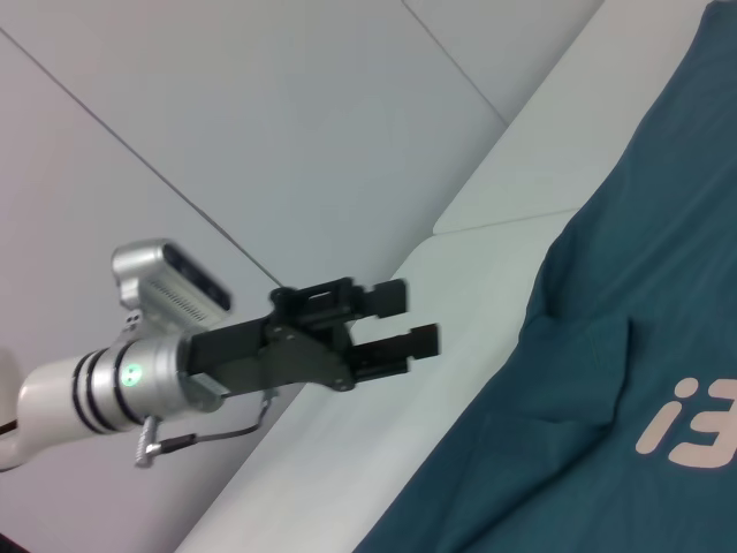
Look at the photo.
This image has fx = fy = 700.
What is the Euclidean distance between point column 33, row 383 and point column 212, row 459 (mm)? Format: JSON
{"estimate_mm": 416}
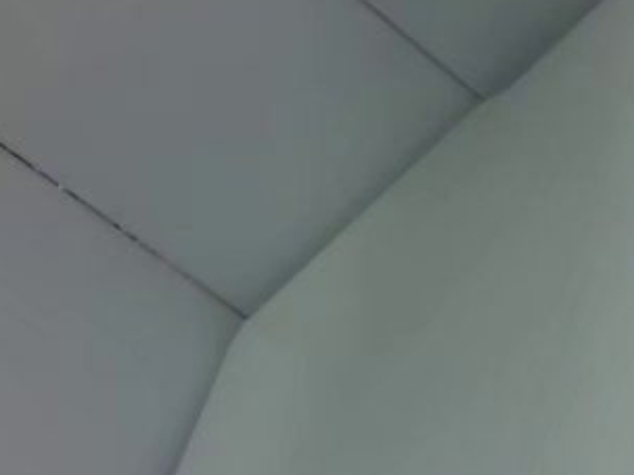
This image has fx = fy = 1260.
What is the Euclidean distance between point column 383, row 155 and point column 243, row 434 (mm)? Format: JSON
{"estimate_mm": 296}
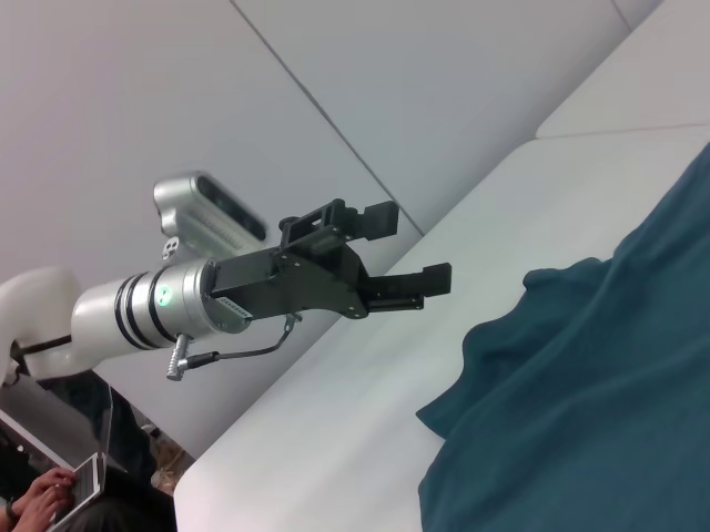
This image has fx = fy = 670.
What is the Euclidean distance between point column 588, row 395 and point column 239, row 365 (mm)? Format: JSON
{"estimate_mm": 524}
